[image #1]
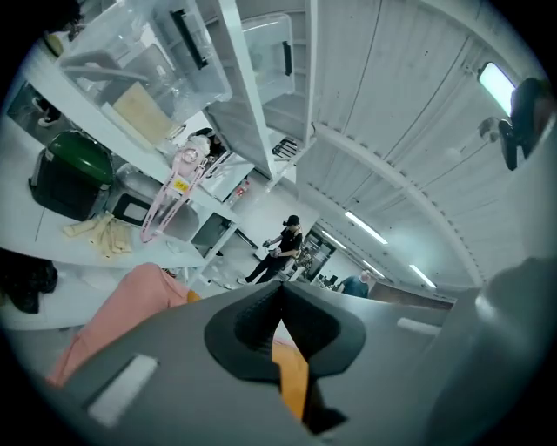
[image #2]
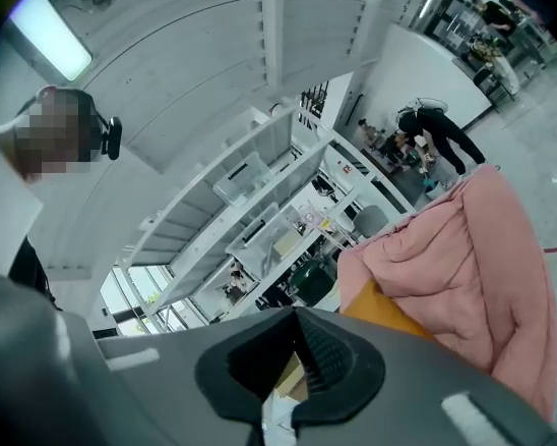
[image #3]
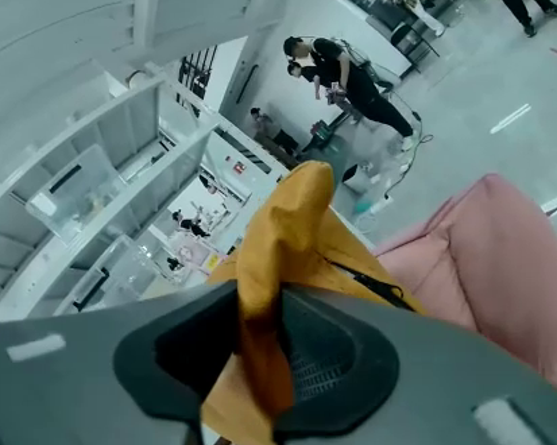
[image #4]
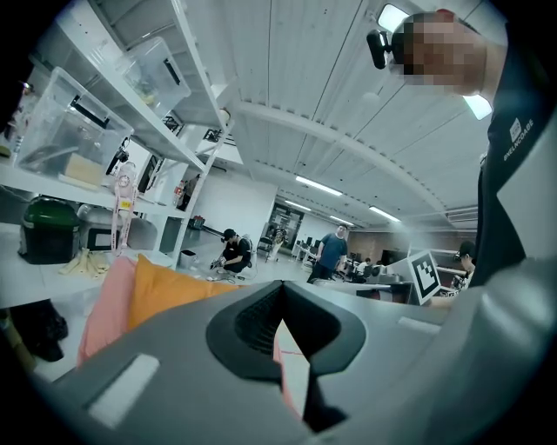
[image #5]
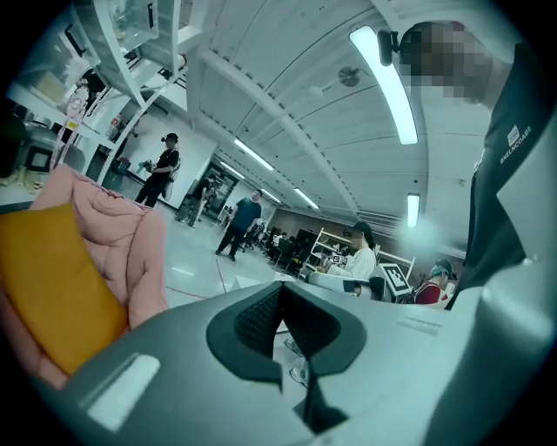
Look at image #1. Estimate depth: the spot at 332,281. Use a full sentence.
The spot at 332,281 lies at roughly 14.8 ft from the camera.
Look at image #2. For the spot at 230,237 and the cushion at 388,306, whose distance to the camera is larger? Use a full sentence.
Of the spot at 230,237 and the cushion at 388,306, the one with the larger depth is the spot at 230,237.
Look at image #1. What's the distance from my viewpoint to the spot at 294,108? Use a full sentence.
The z-distance from the camera to the spot at 294,108 is 2.6 ft.
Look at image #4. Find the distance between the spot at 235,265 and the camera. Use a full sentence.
The spot at 235,265 appears at a camera distance of 7.3 ft.
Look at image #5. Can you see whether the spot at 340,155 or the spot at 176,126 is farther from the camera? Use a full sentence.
As for the spot at 340,155 and the spot at 176,126, the farther away is the spot at 176,126.
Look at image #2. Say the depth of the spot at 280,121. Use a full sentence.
Looking through the camera, the spot at 280,121 is about 3.9 ft away.
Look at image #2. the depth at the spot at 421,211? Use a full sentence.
The estimated depth of the spot at 421,211 from the camera is 1.1 ft.
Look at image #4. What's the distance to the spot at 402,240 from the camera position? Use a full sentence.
The camera is separated from the spot at 402,240 by 11.4 ft.
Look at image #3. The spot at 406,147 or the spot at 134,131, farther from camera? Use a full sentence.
Of the pair the spot at 406,147 and the spot at 134,131, the one farther out is the spot at 406,147.
